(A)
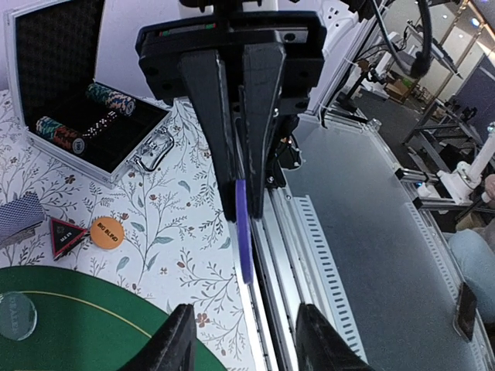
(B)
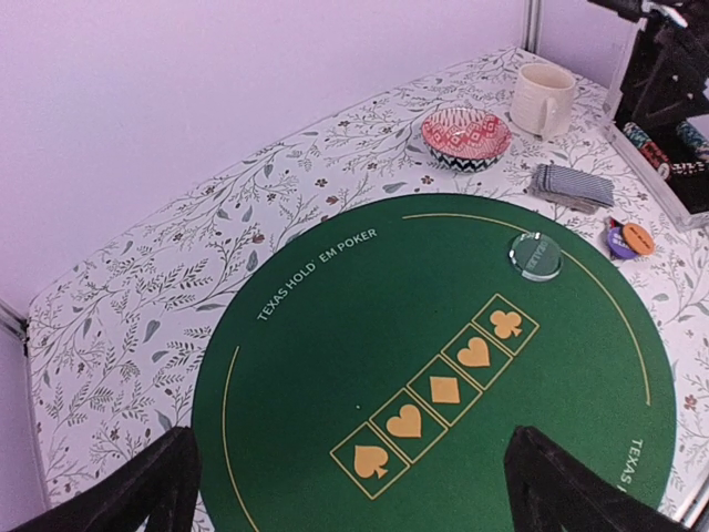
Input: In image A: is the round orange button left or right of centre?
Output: left
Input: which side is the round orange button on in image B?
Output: right
